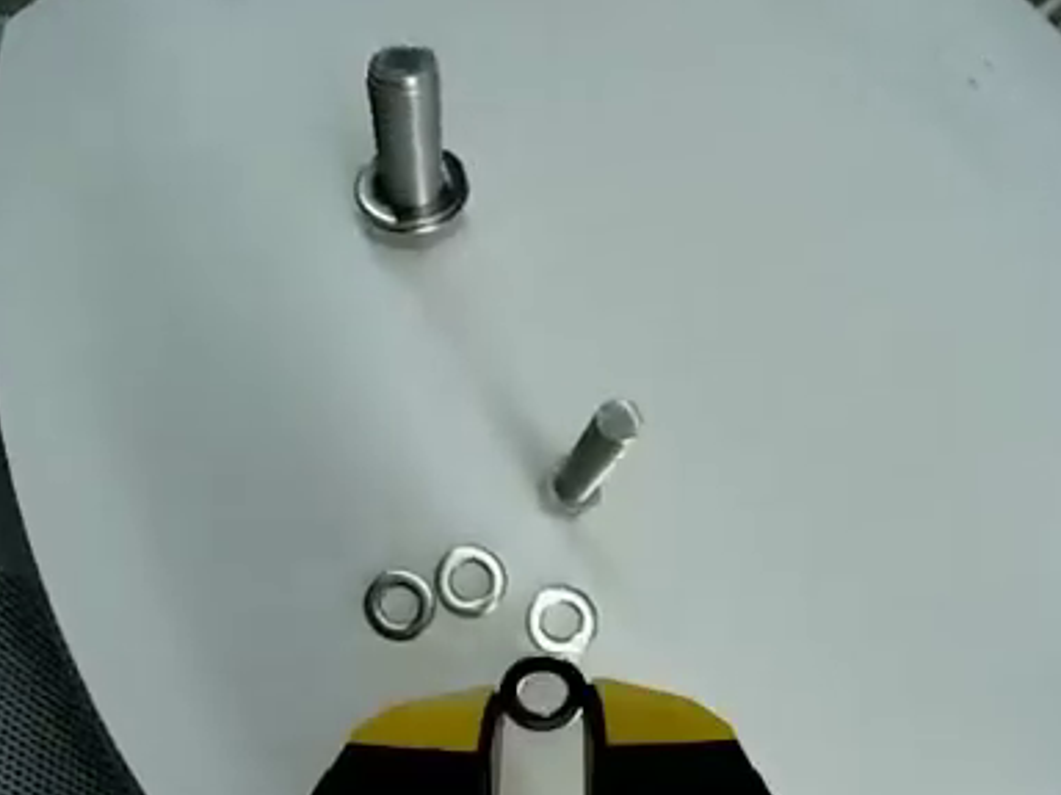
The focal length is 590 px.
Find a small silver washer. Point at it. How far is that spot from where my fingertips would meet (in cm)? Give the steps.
Where the fingertips would meet: pixel (566, 670), depth ≈ 12.8 cm
Small silver washer: pixel (468, 556), depth ≈ 16.0 cm
Ahead = object depth − fingertip depth = 16.0 − 12.8 = 3.2 cm
Right of the fingertips ≈ -2.5 cm
Down from the fingertips ≈ -2.1 cm
Distance = √(ahead² + right² + down²) = √(3.2² + (-2.5)² + (-2.1)²) = 4.6 cm
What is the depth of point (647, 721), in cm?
9.0
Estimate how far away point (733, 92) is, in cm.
23.1
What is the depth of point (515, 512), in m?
0.166
